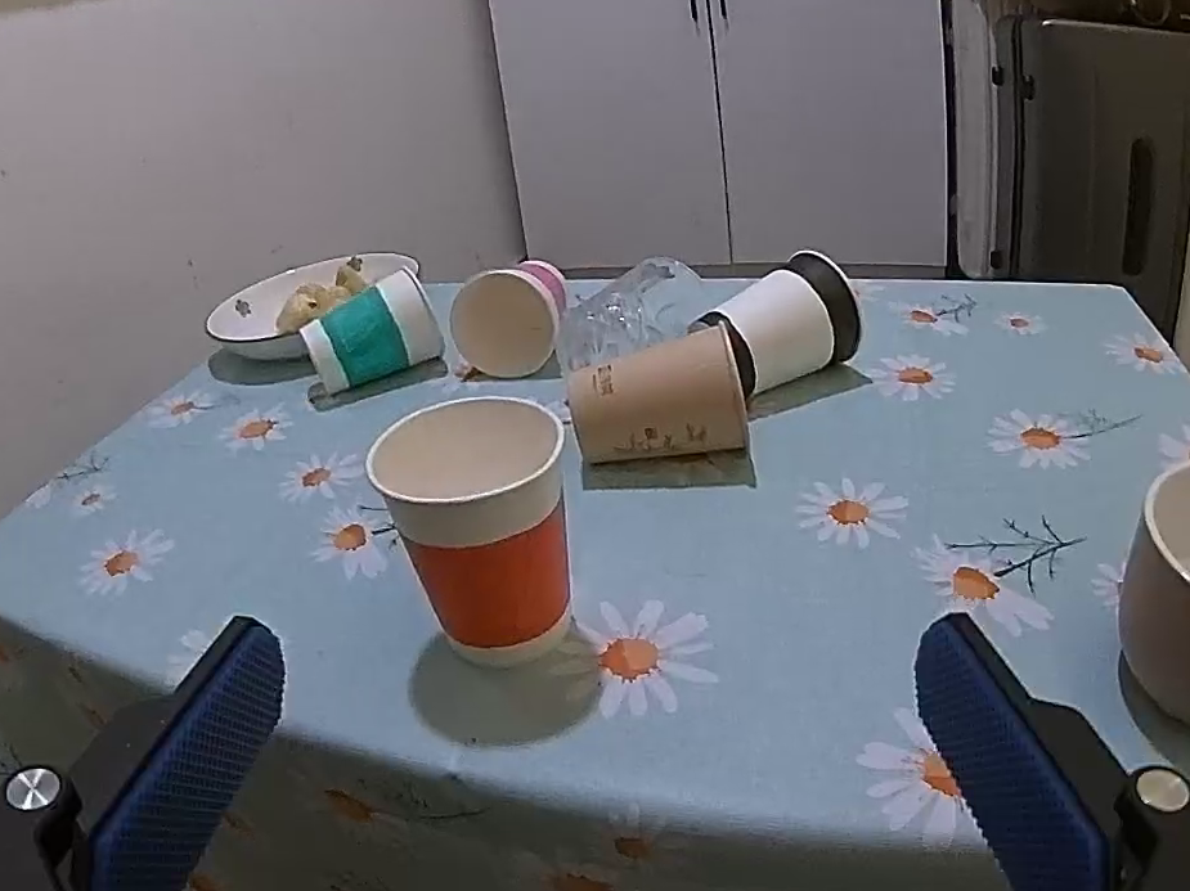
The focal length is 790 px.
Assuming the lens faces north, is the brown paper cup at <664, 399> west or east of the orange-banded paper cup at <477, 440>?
East
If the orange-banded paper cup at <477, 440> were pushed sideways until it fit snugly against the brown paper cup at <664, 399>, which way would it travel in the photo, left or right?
Right
